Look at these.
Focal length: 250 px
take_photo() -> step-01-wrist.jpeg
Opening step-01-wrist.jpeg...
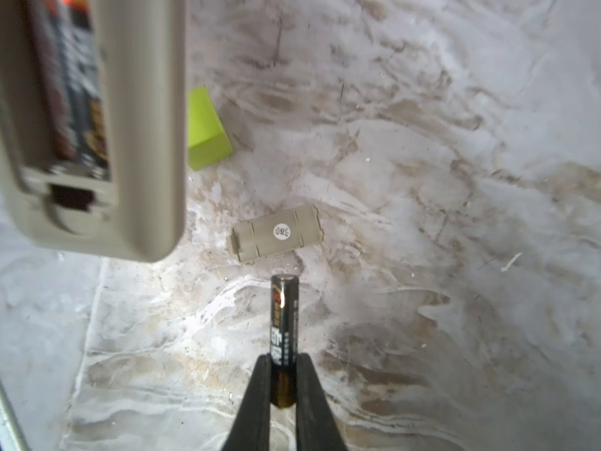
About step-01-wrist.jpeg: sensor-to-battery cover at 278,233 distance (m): 0.163
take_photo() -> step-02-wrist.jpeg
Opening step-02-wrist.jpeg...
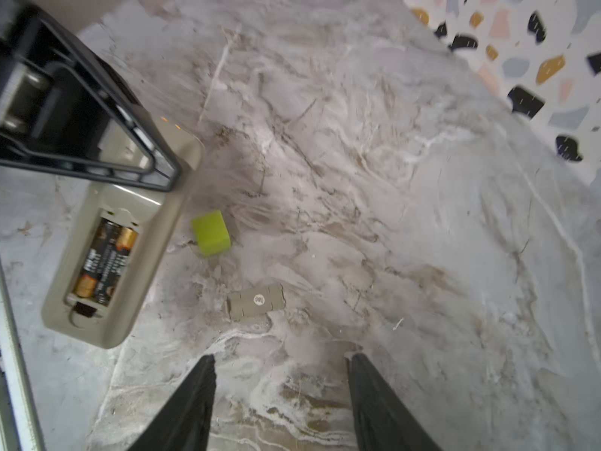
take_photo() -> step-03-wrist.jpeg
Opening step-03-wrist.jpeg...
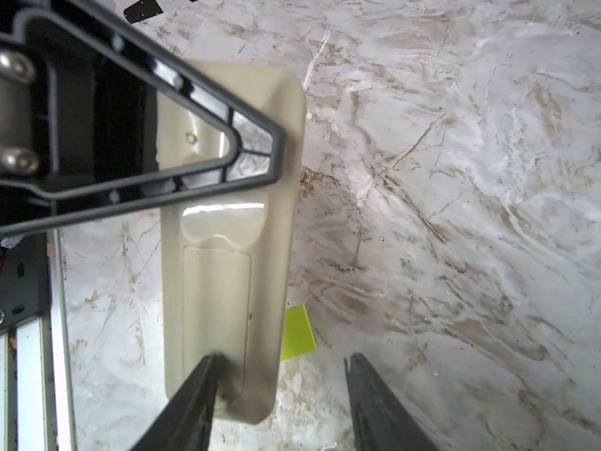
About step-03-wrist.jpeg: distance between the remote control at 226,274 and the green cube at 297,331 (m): 0.110
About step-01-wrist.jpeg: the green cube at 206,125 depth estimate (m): 0.140
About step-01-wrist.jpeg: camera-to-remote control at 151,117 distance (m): 0.056
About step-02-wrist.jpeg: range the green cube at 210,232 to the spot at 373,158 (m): 0.240
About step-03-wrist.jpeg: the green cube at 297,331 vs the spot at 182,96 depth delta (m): 0.107
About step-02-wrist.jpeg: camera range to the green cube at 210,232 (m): 0.239
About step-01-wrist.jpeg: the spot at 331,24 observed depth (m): 0.186
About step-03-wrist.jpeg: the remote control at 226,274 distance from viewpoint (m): 0.088
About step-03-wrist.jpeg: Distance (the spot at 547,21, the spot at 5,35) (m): 0.505
